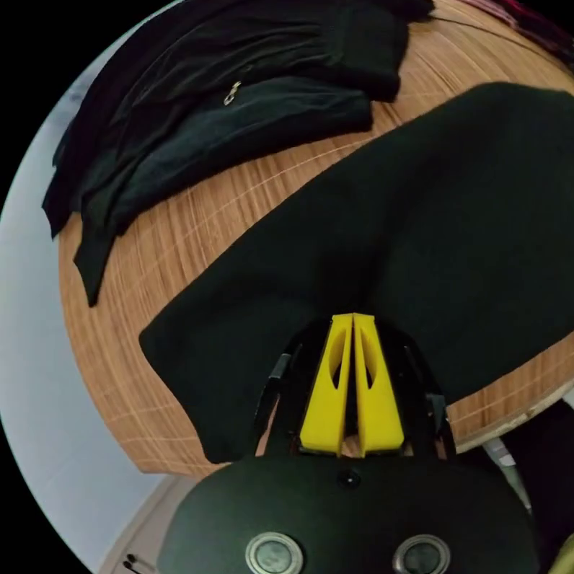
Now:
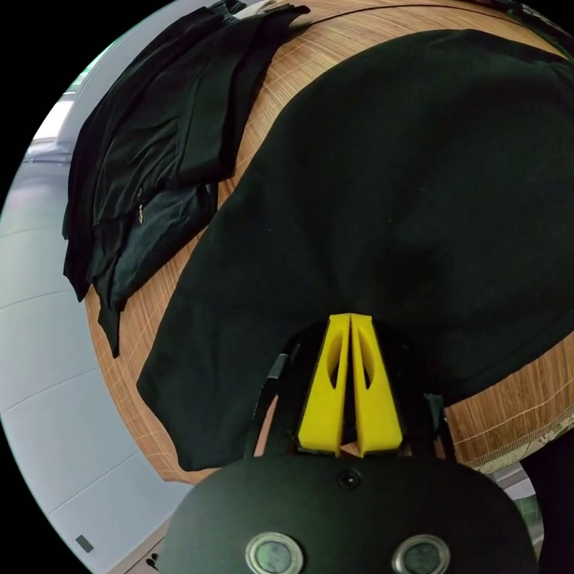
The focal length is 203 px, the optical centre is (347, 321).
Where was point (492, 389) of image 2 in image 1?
[563, 341]
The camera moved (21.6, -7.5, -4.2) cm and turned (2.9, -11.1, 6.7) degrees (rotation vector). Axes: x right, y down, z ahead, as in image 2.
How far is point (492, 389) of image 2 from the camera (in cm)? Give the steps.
Same point in image 1: (563, 341)
Lens distortion: too large to triangulate
Depth by eye: about 17.8 cm
